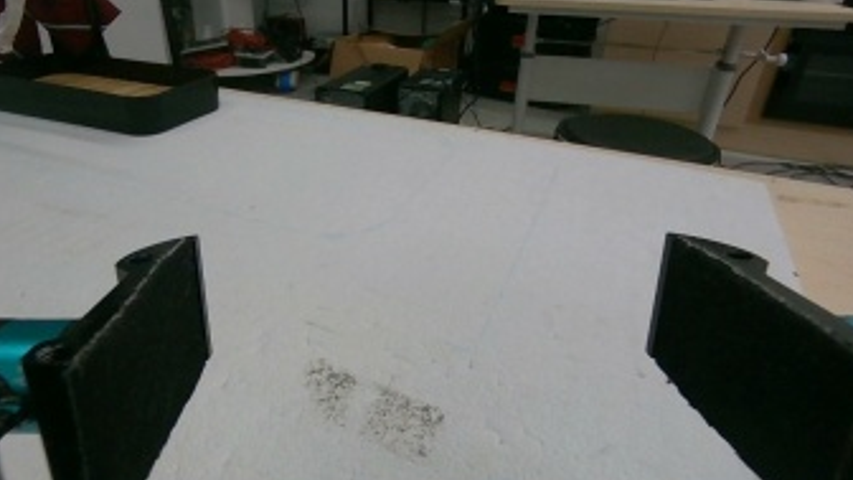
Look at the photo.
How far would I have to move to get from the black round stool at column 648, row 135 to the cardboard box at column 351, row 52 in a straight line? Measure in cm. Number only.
184.3

